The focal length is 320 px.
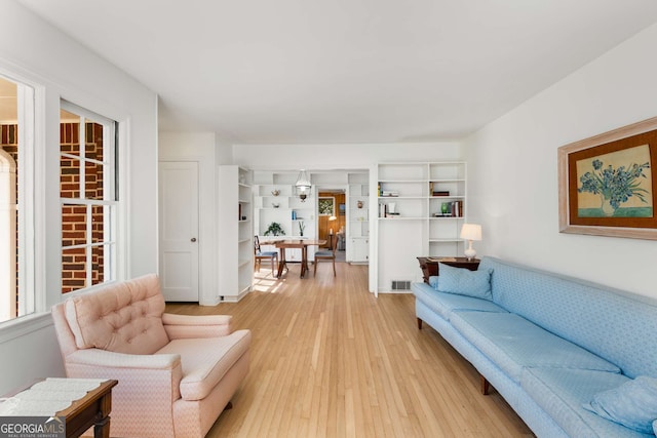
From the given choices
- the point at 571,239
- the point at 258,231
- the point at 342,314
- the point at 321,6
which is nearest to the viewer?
the point at 321,6

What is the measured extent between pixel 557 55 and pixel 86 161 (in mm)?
3726

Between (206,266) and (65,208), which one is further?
(206,266)

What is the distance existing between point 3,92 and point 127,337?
168cm

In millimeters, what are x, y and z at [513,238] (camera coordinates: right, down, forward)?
(2149, 226, 3662)

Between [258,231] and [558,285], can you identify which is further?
[258,231]

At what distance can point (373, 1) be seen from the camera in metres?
1.82

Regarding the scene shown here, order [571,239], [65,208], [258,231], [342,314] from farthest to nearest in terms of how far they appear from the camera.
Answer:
1. [258,231]
2. [342,314]
3. [571,239]
4. [65,208]

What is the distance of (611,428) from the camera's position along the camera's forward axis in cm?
131

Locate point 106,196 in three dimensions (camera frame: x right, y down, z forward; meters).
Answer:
(-1.83, -0.19, 2.61)

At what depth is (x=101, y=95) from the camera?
2.48m

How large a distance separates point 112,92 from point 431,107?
312 centimetres

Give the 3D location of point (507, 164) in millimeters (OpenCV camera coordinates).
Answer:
(2166, -658, 3818)

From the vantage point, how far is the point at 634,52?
2162 millimetres

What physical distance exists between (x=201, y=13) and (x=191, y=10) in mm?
58

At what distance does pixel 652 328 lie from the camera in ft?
5.72

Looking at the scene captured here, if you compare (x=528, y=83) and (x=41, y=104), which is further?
(x=528, y=83)

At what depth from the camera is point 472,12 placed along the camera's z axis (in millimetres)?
1910

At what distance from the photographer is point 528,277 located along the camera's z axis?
111 inches

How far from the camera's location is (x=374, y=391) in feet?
7.94

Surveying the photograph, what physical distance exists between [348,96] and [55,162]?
2493 mm

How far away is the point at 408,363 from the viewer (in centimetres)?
286

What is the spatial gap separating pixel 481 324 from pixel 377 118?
2653 millimetres
